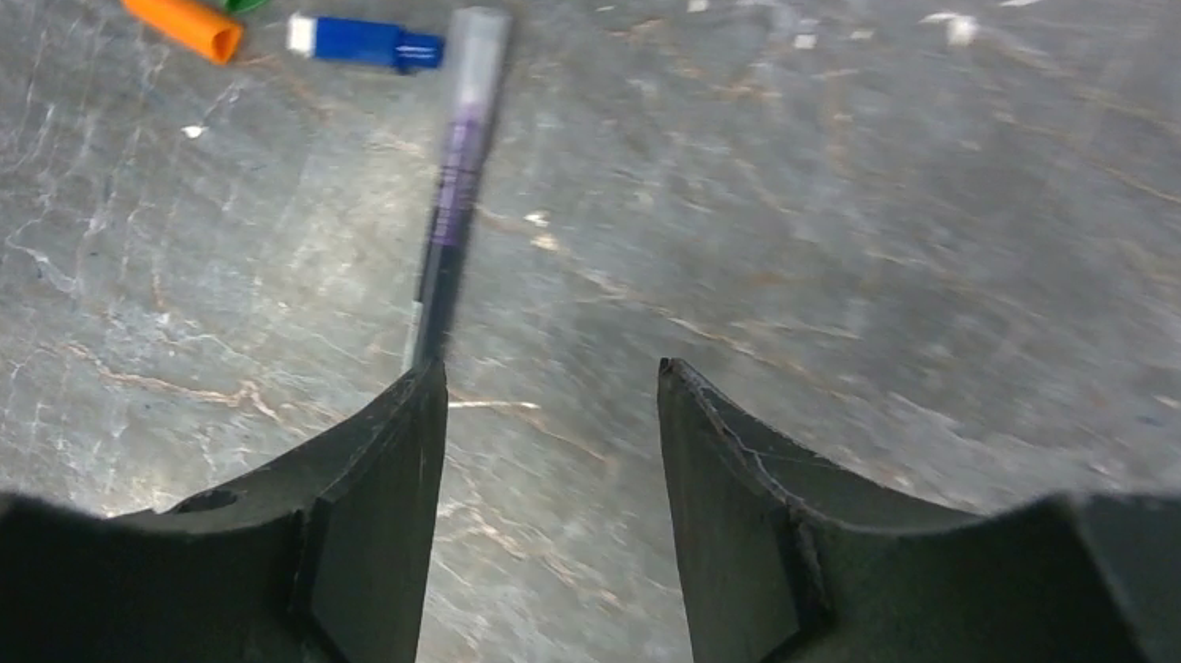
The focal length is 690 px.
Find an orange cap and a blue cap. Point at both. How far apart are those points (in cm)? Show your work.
Orange cap: at (179, 19), depth ≈ 19.1 cm
Blue cap: at (364, 41), depth ≈ 18.6 cm
Gap in the image plane ≈ 5.5 cm
Depth gap = 19.1 - 18.6 = 0.5 cm
Total distance = sqrt(gap in the image plane^2 + depth gap^2) = sqrt(5.5^2 + 0.5^2) = 5.5 cm
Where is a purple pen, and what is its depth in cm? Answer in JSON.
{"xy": [455, 181], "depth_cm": 19.8}
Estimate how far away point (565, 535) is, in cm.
21.1
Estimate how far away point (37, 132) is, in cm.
20.7
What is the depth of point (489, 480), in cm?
21.1
